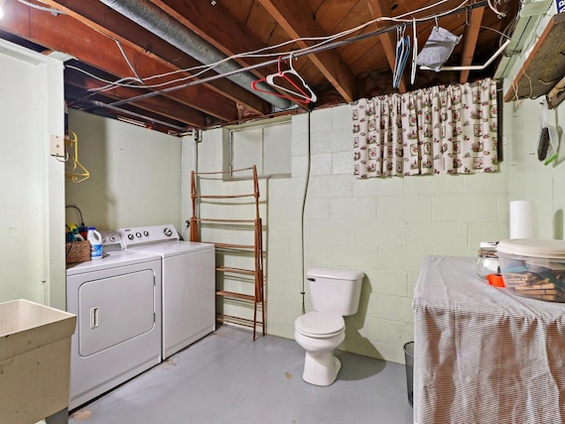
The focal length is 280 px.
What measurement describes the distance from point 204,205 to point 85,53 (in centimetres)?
183

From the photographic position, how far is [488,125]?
2121mm

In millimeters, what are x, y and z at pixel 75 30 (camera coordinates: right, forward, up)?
(-1256, 1663, 1103)

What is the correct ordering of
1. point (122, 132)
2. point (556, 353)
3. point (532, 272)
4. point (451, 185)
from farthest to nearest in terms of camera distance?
1. point (122, 132)
2. point (451, 185)
3. point (532, 272)
4. point (556, 353)

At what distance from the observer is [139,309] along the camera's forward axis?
86.0 inches

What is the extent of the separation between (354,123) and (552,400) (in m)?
2.17

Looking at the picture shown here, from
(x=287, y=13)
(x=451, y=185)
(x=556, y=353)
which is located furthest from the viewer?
(x=451, y=185)

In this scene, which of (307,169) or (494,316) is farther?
(307,169)

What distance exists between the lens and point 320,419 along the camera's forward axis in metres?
1.79

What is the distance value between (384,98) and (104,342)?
285 cm

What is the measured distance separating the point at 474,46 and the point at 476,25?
0.25 m

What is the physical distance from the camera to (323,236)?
2.69 m

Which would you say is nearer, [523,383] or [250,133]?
[523,383]

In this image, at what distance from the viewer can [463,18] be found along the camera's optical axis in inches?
71.2

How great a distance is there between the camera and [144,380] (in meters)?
2.13

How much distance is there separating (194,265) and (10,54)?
1973 millimetres

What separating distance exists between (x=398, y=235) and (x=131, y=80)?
2478mm

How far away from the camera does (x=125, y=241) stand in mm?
2607

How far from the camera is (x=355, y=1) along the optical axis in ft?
5.34

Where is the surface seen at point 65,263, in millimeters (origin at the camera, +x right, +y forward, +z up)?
(-1412, 1773, -334)

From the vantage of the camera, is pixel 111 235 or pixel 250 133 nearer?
pixel 111 235

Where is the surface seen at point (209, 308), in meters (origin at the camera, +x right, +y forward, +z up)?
(-0.77, 2.92, -1.00)

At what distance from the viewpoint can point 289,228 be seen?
2.83 metres
